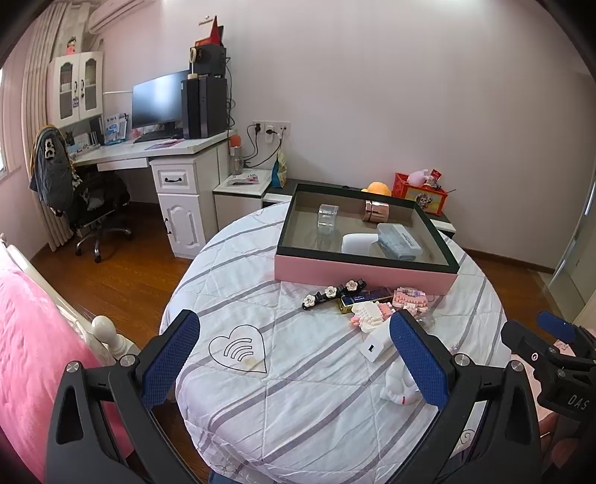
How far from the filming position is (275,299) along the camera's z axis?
29.5 centimetres

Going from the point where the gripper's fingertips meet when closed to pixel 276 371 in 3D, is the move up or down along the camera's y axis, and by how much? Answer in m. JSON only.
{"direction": "down", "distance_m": 0.096}

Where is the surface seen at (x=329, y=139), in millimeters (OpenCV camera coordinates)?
(235, -670, 1331)

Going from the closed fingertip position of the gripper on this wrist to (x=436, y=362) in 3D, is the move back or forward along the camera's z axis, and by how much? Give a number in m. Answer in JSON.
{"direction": "back", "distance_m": 0.068}

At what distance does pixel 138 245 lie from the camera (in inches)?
56.94

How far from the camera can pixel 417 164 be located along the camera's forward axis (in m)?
1.312

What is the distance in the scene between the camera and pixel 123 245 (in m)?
1.429

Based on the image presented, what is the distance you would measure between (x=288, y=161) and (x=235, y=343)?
1.393m

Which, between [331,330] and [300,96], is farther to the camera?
[300,96]

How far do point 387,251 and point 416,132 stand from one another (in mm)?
1270

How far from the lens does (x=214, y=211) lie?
1.317m

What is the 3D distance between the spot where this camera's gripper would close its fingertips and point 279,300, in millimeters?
168

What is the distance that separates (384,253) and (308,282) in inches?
6.14

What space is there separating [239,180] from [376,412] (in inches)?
50.13

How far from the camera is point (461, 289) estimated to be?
31.6cm

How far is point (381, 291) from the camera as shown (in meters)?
0.301

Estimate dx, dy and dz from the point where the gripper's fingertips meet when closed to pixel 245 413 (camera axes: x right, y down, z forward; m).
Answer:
(-0.044, 0.125, 0.042)

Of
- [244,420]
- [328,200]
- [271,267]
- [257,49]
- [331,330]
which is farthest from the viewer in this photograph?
[257,49]

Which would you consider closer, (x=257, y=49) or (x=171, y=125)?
(x=257, y=49)

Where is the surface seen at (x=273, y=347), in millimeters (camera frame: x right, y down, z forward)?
(-21, 113, 235)

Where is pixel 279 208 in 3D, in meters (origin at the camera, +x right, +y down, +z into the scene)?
(-0.029, -0.080, 0.499)

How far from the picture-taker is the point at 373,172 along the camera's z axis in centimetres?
140.5

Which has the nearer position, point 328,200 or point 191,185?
point 328,200

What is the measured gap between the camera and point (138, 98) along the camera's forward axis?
3.666 feet

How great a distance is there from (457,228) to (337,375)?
183.1 cm

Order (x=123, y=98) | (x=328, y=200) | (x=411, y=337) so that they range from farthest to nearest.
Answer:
(x=123, y=98), (x=328, y=200), (x=411, y=337)

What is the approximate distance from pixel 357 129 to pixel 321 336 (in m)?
1.361
